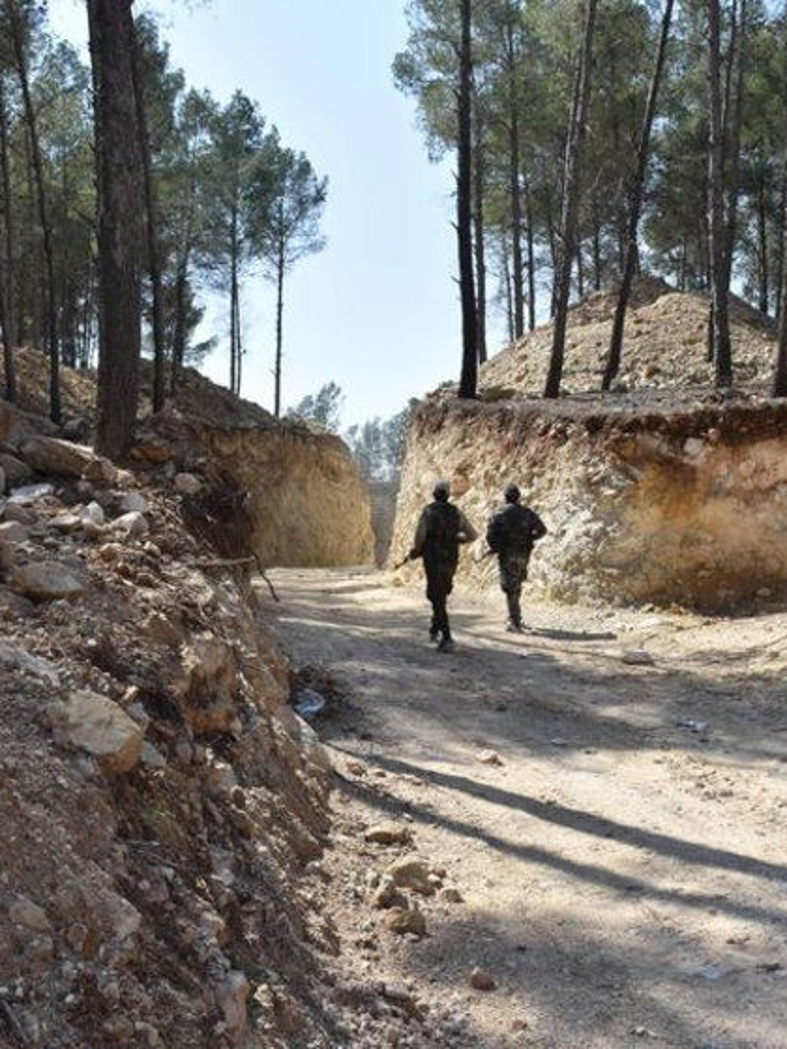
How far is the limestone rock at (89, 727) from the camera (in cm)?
336.1
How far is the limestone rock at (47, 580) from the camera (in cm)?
429.7
